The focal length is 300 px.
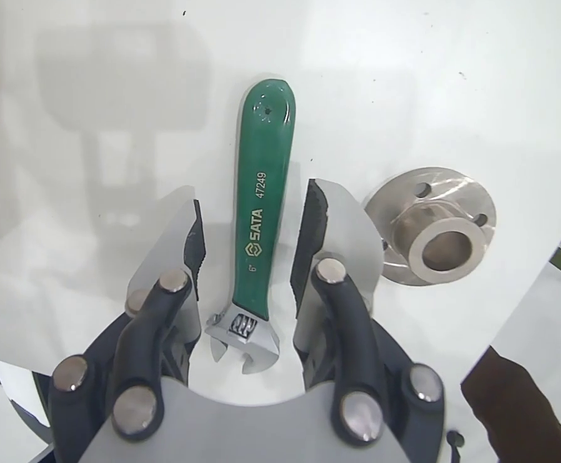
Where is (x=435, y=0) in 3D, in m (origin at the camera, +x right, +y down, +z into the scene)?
(0.057, -0.084, 0.102)

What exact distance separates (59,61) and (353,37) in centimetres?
12.1

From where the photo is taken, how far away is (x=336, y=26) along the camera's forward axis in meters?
0.106

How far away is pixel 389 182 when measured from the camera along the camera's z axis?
13.4cm

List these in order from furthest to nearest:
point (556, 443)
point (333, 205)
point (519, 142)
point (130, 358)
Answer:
point (556, 443), point (519, 142), point (333, 205), point (130, 358)

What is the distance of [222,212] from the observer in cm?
14.3

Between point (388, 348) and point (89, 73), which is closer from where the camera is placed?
point (388, 348)

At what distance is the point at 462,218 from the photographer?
0.120 m

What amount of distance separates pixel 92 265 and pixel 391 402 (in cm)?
15.9

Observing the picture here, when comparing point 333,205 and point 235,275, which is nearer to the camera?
point 333,205

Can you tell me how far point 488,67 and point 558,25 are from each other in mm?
30

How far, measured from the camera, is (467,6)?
0.336 ft

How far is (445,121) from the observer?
122mm

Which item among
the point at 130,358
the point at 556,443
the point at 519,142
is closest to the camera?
the point at 130,358

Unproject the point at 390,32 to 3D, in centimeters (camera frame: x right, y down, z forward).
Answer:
(4.1, -7.5, 10.7)

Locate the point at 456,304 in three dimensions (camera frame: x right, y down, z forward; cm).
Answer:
(9.2, 3.8, 16.5)

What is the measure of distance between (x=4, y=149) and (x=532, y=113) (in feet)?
0.786

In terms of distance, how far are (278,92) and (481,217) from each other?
0.105 meters

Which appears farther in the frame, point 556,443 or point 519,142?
point 556,443

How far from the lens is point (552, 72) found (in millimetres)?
112

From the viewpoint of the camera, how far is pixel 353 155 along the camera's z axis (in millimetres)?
129

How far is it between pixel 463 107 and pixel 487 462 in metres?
1.788

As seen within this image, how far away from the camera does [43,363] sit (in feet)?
0.655
